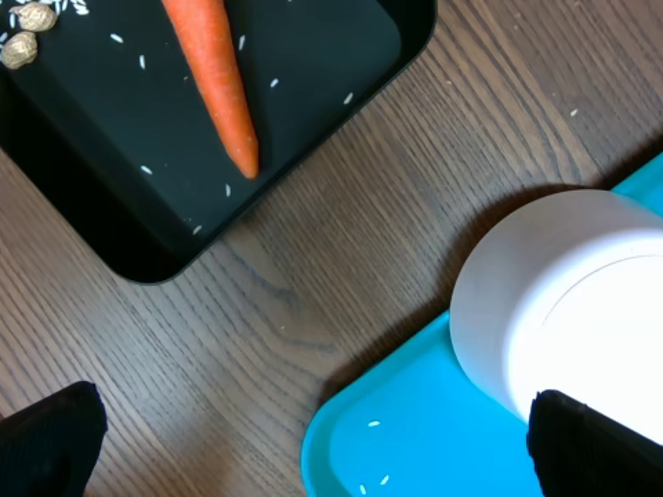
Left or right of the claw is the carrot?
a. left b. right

a

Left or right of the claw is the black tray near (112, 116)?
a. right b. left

b

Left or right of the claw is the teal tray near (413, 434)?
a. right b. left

a

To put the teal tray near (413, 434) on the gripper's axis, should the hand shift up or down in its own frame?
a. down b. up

a

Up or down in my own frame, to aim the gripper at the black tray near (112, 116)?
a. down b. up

b

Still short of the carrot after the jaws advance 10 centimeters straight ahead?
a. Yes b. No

a

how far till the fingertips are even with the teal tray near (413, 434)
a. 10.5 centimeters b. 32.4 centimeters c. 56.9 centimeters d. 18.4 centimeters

a

